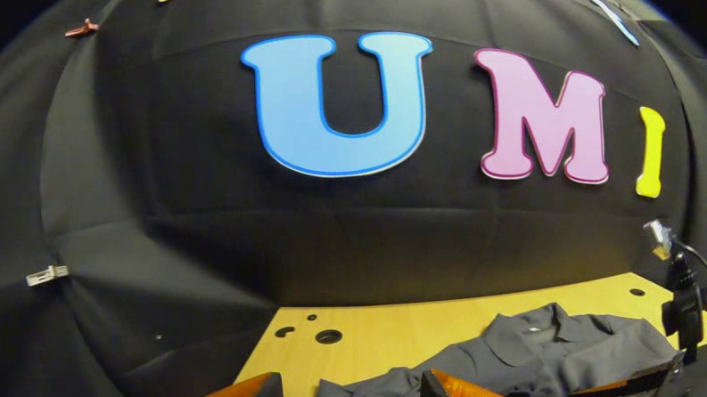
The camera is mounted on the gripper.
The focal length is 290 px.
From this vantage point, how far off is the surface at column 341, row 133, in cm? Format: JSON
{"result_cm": 47.8}
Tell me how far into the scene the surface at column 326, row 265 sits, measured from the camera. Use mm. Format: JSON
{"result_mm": 567}
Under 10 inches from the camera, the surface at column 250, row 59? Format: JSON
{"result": false}
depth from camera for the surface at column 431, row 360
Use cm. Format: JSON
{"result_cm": 39.0}
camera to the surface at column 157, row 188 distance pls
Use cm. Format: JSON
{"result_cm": 47.8}
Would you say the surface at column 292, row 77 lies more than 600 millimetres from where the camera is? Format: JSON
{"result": false}
